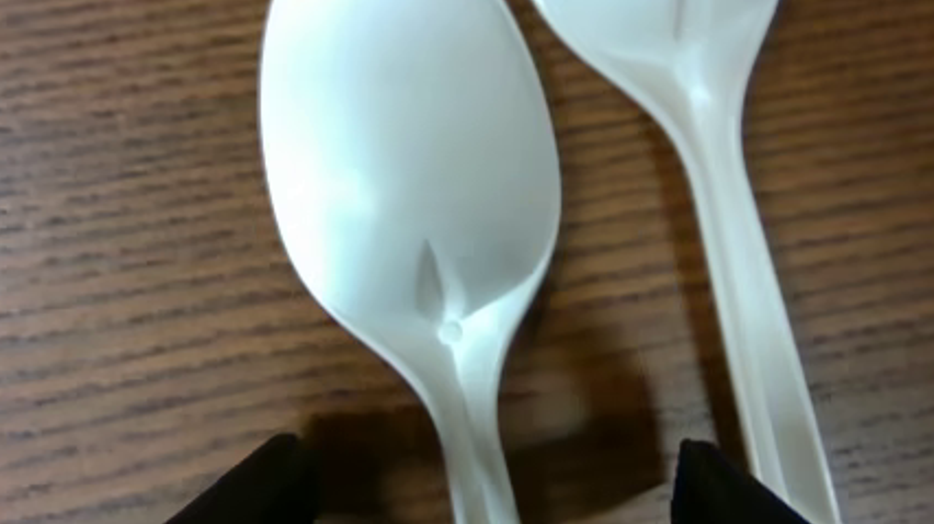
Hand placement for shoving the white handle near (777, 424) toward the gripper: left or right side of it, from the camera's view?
Right
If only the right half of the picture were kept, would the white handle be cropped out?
No
